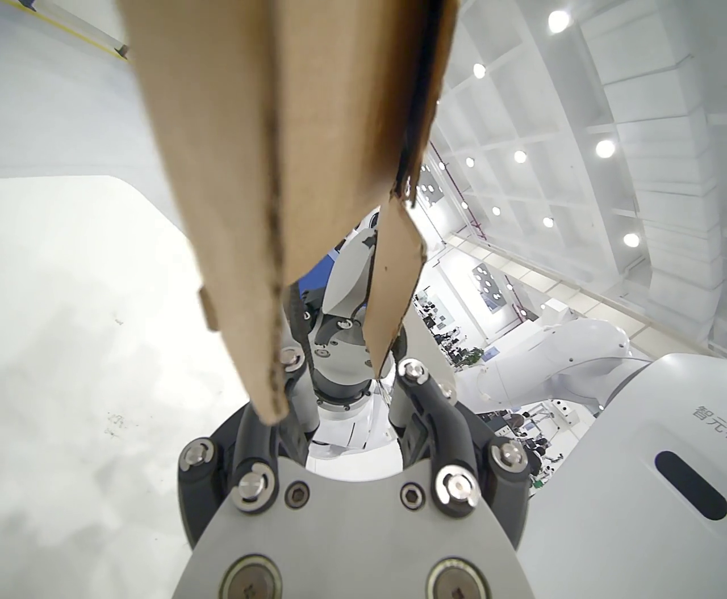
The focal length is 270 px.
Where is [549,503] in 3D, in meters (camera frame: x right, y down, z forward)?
(0.245, 0.246, 0.319)

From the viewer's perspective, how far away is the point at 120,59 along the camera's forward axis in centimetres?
287.3

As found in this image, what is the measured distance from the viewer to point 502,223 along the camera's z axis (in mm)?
6401

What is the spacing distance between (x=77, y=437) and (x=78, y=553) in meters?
0.10

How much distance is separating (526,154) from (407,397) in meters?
6.17

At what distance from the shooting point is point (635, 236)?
4.35m

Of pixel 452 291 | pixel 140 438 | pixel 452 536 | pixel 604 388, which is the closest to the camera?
pixel 452 536

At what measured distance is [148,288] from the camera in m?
0.41

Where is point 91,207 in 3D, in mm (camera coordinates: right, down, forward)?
(-416, -157, 405)

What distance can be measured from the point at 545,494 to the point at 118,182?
2.844 ft

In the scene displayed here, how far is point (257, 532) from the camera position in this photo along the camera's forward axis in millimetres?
53

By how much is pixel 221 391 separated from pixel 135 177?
86.91 inches

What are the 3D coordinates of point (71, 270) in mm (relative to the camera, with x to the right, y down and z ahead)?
(-354, -45, 320)

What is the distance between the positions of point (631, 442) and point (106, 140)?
287.5 centimetres

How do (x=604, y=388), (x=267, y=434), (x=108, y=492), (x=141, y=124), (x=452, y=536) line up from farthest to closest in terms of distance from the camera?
(x=141, y=124), (x=604, y=388), (x=108, y=492), (x=267, y=434), (x=452, y=536)

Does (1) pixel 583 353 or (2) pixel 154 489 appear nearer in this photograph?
(2) pixel 154 489

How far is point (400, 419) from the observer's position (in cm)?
9.1

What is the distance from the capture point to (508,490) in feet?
0.20

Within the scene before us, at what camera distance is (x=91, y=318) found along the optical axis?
30.7 centimetres

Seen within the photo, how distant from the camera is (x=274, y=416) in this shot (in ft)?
0.23

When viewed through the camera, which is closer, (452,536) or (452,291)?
(452,536)

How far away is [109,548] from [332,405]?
0.708 ft
